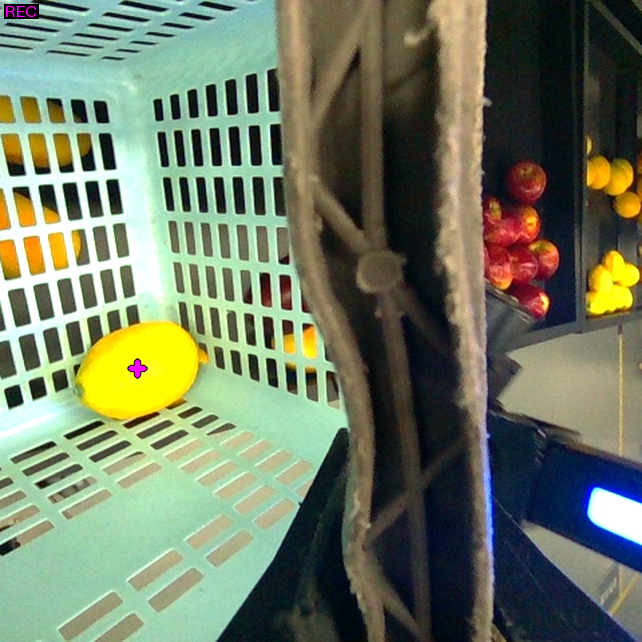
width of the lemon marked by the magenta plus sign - 0.075m
